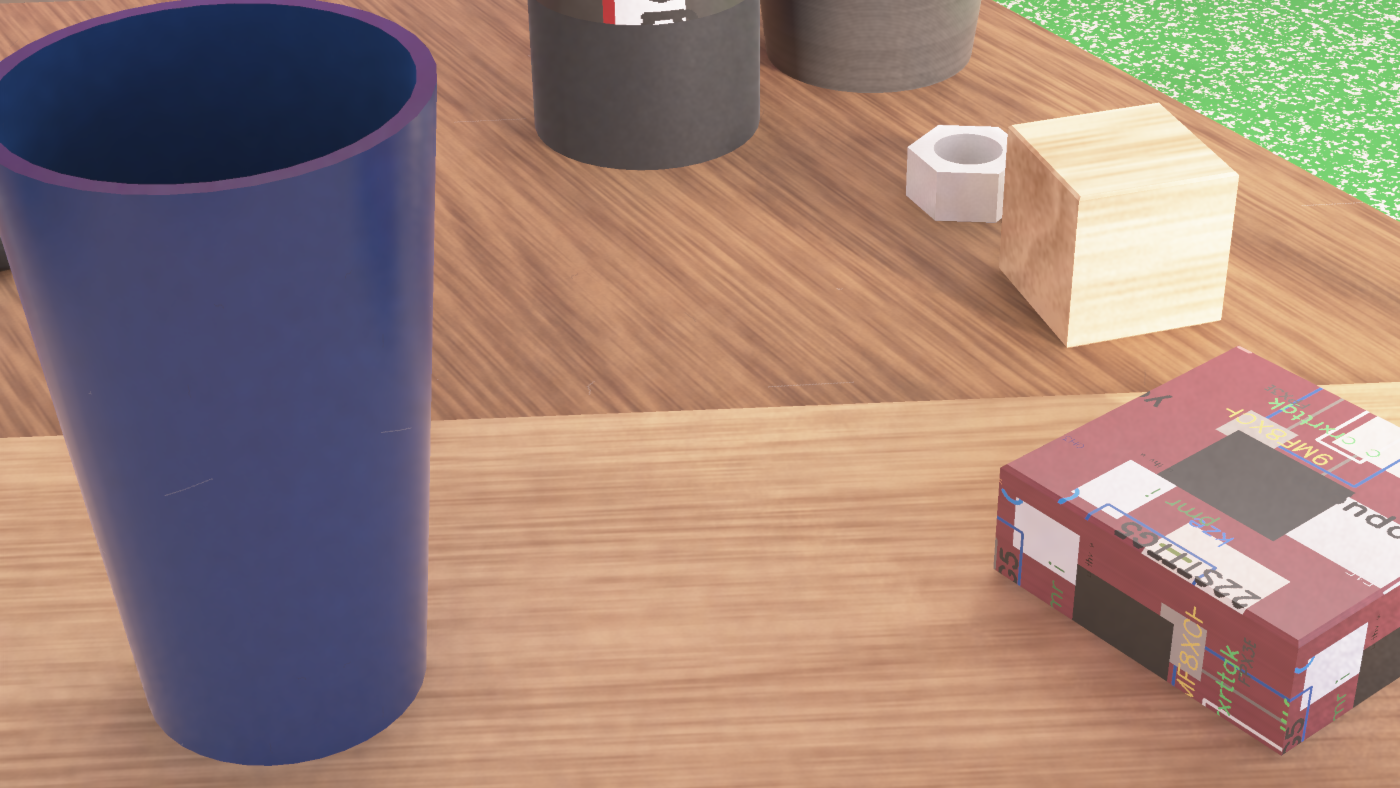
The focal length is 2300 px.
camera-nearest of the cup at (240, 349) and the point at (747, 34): cup at (240, 349)
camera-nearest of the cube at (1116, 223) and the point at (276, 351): point at (276, 351)
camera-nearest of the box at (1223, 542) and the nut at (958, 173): box
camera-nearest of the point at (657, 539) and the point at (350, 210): point at (350, 210)
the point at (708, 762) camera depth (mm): 375
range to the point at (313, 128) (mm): 370
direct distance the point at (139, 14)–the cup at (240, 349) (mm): 67
